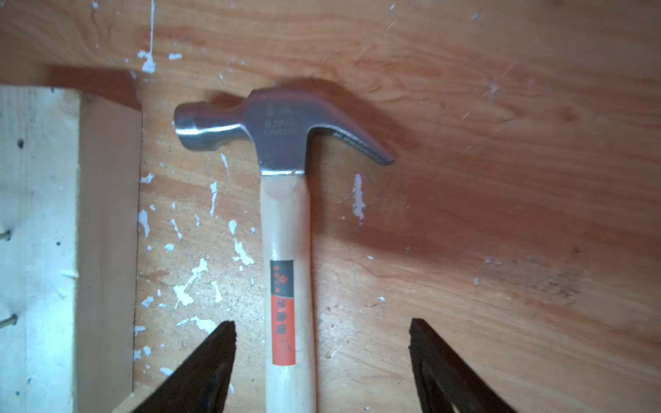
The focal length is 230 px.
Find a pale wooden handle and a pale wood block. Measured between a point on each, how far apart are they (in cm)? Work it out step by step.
Pale wooden handle: at (290, 380), depth ≈ 14.5 cm
Pale wood block: at (70, 135), depth ≈ 13.3 cm
Gap across the image ≈ 18.8 cm
Depth gap = 14.5 - 13.3 = 1.2 cm
Total distance = sqrt(gap across the image^2 + depth gap^2) = sqrt(18.8^2 + 1.2^2) = 18.8 cm
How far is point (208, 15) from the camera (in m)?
0.160
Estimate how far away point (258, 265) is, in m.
0.165
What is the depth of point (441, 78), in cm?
14.9
